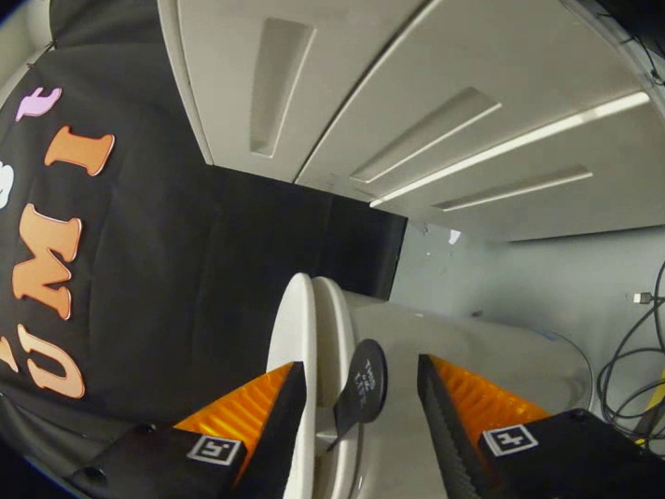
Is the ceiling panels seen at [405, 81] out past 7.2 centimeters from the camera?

yes

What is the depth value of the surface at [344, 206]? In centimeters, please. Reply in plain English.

The surface at [344, 206] sits 114.4 centimeters from the camera.

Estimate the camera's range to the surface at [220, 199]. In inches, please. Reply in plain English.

The surface at [220, 199] appears at a camera distance of 39.0 inches.

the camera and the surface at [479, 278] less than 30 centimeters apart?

no

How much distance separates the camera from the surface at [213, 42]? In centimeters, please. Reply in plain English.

The camera is separated from the surface at [213, 42] by 13.5 centimeters.

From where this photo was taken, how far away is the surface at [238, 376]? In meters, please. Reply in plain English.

The depth of the surface at [238, 376] is 1.075 meters.

